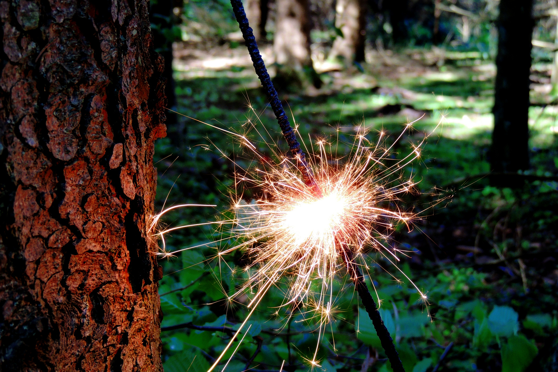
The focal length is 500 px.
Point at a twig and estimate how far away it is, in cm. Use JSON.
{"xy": [200, 328], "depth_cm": 65.7}
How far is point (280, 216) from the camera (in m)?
0.652
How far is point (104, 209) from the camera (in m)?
0.490
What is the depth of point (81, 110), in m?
0.465
